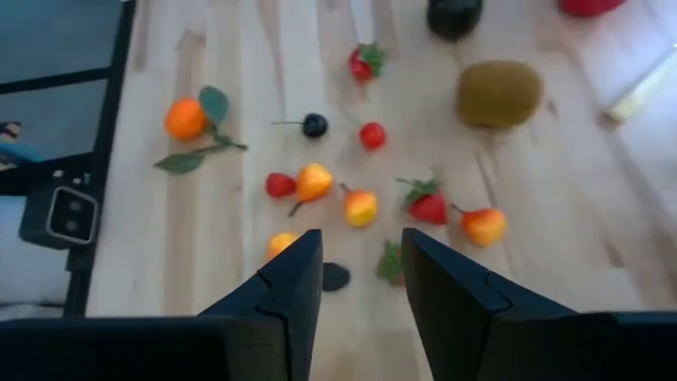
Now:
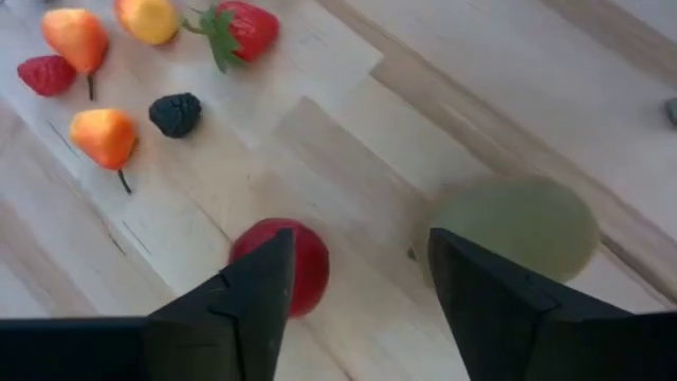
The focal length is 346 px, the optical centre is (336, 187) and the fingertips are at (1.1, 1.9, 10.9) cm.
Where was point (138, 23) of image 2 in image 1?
[354, 215]
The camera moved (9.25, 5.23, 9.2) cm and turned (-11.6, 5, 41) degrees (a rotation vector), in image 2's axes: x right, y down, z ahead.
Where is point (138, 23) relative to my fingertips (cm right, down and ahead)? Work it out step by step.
Match in image 1: (354, 215)
Lens distortion: small
With the camera's turn undone = (354, 215) rotated by (11.6, -5, -41) degrees = (316, 142)
Shift in x = 316 − 138 = 178 px
Pixels from centre = 316 − 336 = -20 px
Depth = (focal length × move right − pixels from centre × move ahead) / shift = (346 × 9.25 − (-20) × 9.2) / 178 = (3200.5 − (-184)) / 178 = 3384.5 / 178 = 19.0 cm
Right of the camera ≈ -11.0 cm
Down from the camera ≈ -9.1 cm
Offset = (right, down, depth) − fingertips = (-11.0, -9.1, 19.0) − (1.1, 1.9, 10.9) = (-12.1, -11.0, 8.1) cm
Would the fingertips close on that exact spot? no
